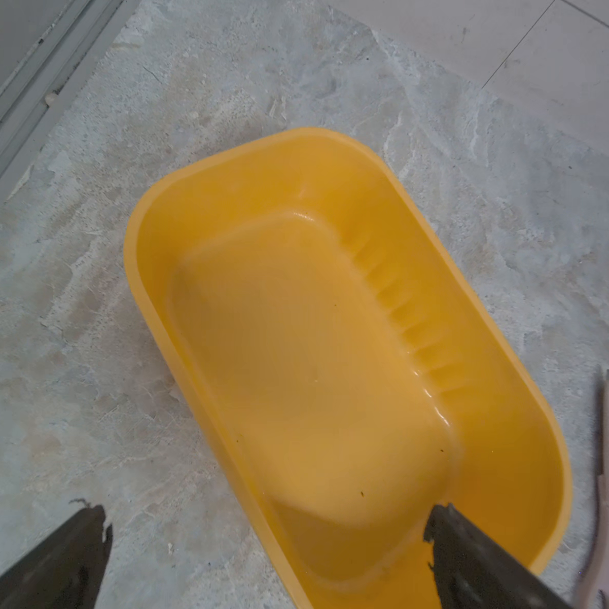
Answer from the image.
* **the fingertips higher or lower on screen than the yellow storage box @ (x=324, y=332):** Lower
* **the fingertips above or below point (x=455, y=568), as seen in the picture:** Above
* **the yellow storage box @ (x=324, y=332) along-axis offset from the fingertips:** 14.7 centimeters
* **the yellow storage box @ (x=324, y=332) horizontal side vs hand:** Right
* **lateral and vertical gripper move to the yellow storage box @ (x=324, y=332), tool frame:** 3.7 centimeters right and 2.6 centimeters down
